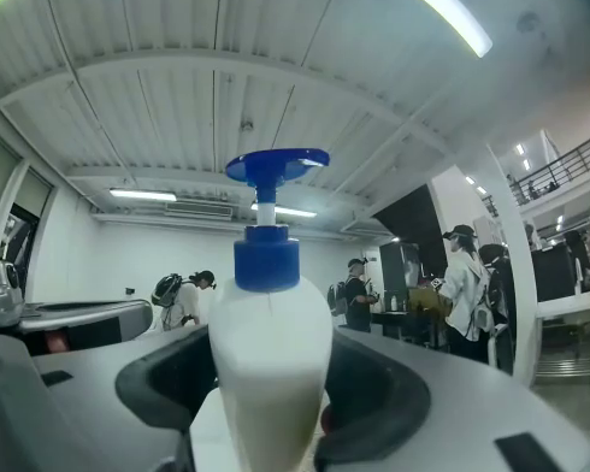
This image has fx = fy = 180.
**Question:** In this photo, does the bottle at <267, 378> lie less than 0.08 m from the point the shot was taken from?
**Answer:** yes

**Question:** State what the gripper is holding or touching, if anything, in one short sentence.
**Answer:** The gripper has a white bottle with a blue pump top between its jaws.

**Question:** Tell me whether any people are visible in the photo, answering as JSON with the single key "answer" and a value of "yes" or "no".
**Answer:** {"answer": "yes"}

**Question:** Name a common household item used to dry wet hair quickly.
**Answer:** A hair dryer

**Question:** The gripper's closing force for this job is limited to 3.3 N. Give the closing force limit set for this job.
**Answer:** 3.3 N

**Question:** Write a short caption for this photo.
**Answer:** Gripper camera view inside a busy white room

